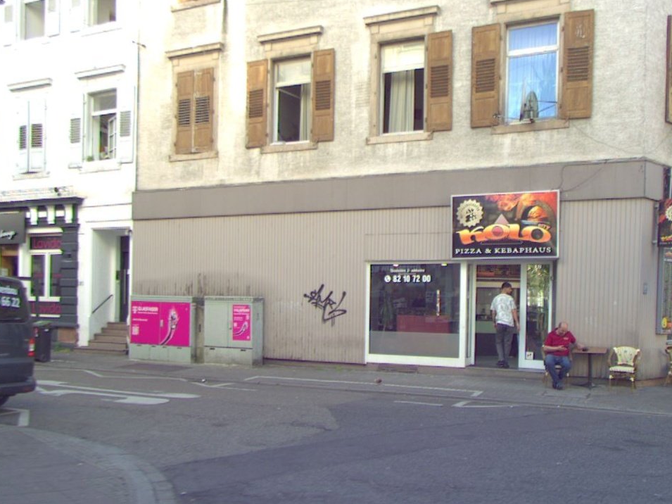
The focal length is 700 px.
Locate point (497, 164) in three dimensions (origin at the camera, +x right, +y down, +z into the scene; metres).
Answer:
(3.33, -1.74, 14.79)

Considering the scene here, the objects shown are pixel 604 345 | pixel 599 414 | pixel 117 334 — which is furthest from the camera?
pixel 117 334

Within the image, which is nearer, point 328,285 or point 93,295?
point 328,285

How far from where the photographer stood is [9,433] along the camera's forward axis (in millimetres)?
7613

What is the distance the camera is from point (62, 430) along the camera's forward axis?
312 inches

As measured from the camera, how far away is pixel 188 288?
1799 centimetres

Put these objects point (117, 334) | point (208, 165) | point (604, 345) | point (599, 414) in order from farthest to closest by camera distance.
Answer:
point (117, 334) → point (208, 165) → point (604, 345) → point (599, 414)

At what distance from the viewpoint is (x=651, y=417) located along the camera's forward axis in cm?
1022

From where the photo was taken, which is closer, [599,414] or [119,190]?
[599,414]

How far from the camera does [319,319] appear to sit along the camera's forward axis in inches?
645

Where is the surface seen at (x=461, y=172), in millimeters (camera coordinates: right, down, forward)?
(2656, -1598, 15100)

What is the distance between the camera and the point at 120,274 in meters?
20.7

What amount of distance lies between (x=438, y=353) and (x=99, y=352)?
9.55m

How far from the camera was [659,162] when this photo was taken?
13.9 meters

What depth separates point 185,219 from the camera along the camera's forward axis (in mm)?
18155

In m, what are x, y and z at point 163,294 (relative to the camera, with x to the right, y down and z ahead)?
(-4.41, 1.05, 17.64)

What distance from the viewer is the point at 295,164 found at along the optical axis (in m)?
17.0

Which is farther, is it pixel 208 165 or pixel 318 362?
pixel 208 165

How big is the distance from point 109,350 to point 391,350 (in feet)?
27.0

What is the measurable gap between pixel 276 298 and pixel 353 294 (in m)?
2.01

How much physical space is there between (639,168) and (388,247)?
5.28 metres

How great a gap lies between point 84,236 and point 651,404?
50.2ft

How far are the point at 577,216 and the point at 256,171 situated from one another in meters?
7.60
